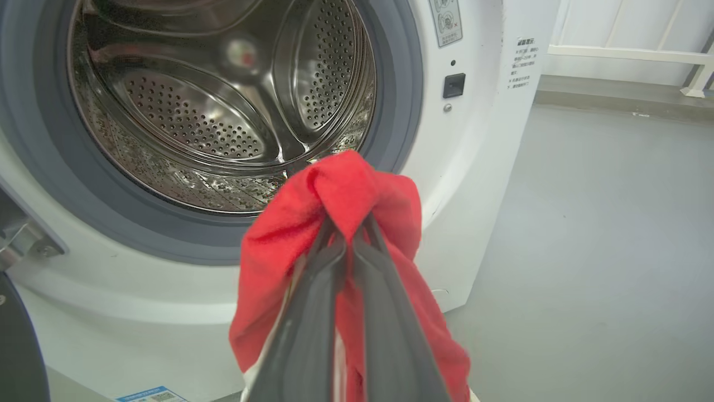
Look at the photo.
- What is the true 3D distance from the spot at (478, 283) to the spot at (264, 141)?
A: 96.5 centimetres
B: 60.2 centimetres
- B
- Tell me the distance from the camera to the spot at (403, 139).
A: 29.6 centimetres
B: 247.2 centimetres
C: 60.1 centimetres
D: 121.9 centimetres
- A
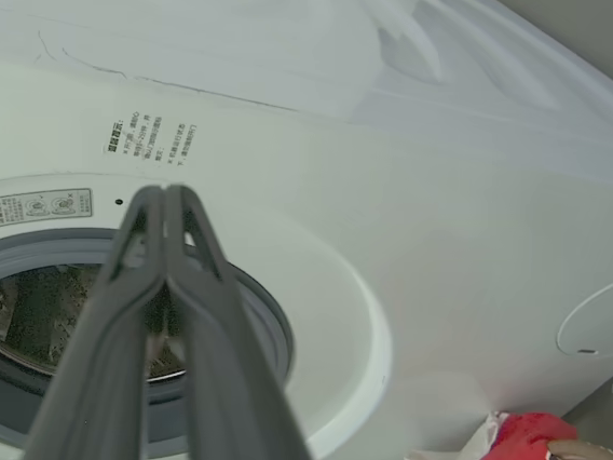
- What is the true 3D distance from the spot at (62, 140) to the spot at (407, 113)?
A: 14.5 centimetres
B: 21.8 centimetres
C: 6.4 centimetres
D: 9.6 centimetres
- B
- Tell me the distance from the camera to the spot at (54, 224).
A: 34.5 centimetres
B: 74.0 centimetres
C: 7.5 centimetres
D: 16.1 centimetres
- A
